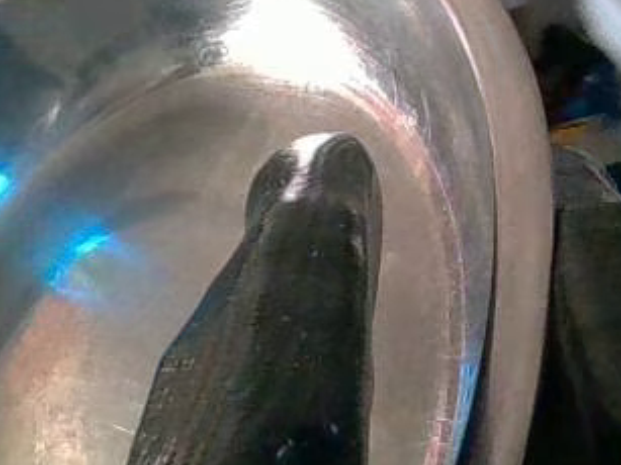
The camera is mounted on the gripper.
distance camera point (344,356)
That's 6.6 cm.

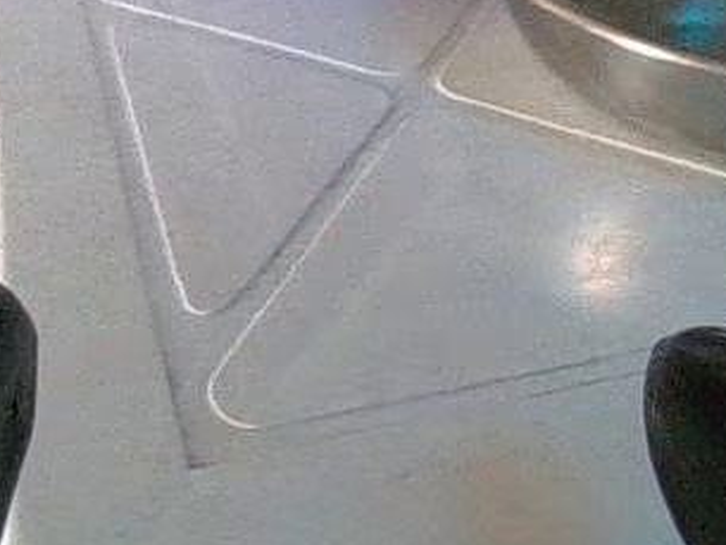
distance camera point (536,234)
That's 17.8 cm.

